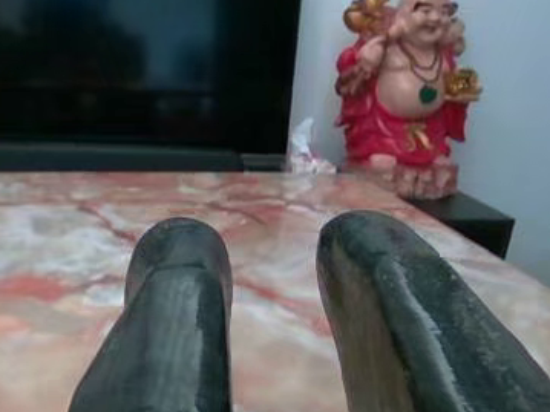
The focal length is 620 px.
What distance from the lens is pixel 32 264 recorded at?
476 millimetres

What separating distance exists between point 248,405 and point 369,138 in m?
1.147

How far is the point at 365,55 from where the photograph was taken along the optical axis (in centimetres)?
133.0

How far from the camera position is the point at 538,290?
52.3 centimetres

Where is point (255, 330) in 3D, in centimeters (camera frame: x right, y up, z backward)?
(-1.4, -8.3, -40.6)

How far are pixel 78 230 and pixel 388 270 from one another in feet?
1.707

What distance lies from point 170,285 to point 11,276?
16.78 inches

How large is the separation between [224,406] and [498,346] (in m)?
0.031

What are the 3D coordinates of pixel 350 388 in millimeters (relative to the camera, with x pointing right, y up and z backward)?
(11, -28, -94)

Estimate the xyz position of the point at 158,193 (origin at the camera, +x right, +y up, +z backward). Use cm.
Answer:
(-13.8, 1.4, -71.0)

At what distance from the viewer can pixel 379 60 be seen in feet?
4.412

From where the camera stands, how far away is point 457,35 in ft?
4.705

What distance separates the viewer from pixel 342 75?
1.333 m

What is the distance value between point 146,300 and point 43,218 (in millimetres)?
561

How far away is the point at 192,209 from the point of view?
0.663 m

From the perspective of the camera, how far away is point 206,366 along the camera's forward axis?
0.062 meters

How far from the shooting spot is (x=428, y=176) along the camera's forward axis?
1421mm
